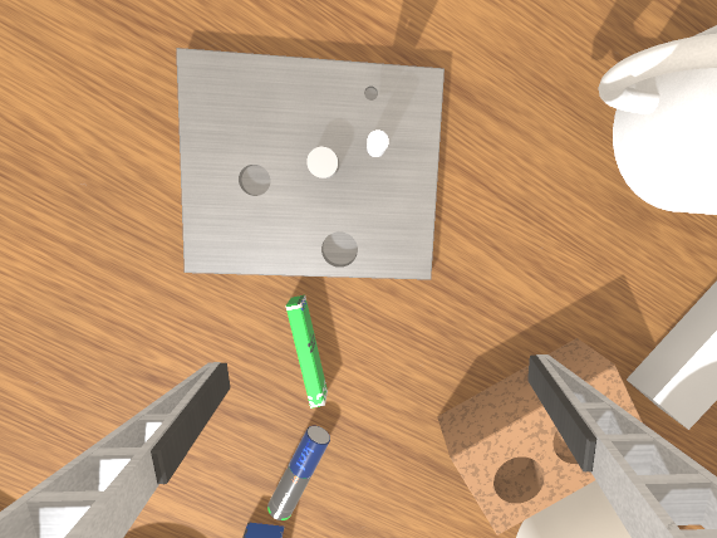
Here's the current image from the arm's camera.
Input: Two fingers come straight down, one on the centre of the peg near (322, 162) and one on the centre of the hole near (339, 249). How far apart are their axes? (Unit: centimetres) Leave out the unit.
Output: 4.2
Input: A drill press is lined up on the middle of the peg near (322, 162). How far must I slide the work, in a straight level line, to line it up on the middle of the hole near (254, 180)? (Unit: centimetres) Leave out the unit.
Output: 3.5
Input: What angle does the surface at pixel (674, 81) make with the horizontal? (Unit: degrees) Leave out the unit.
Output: 90
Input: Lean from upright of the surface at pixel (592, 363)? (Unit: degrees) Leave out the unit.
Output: 0
